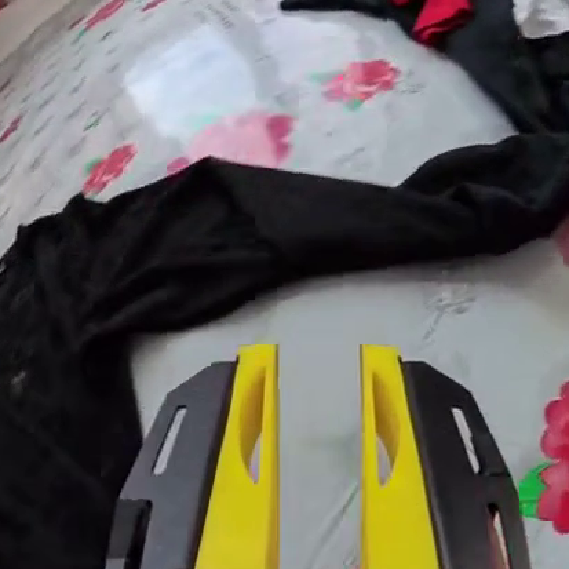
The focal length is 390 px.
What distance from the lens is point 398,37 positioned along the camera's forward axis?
0.56m

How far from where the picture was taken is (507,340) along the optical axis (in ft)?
1.00

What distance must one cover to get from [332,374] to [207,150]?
392mm

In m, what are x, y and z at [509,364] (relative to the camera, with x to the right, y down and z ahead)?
(0.194, 0.063, 0.295)

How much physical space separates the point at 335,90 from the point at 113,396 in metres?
0.51

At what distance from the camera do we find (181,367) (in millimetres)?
401

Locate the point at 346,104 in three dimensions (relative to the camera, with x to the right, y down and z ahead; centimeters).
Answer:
(8.4, -25.4, 51.5)

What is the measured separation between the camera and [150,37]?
36.57 inches

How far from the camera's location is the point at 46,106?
39.97 inches

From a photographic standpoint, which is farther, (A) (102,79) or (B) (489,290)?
(A) (102,79)

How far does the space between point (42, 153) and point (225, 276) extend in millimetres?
757

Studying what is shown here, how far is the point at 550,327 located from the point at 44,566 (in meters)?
0.62

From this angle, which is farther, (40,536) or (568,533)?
(40,536)

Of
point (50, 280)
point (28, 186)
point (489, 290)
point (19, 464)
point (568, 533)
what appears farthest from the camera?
point (28, 186)

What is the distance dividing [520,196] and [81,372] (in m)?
0.54

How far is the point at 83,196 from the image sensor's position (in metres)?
0.59

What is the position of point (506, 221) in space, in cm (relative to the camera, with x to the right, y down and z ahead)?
(20.6, -6.6, 32.9)

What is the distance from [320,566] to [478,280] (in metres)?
0.29

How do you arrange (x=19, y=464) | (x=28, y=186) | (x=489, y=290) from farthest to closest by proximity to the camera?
(x=28, y=186)
(x=19, y=464)
(x=489, y=290)

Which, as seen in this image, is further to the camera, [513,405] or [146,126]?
[146,126]

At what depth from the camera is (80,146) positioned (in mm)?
752

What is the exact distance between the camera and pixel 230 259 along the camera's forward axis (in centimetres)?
41.0

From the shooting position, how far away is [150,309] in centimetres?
43.4
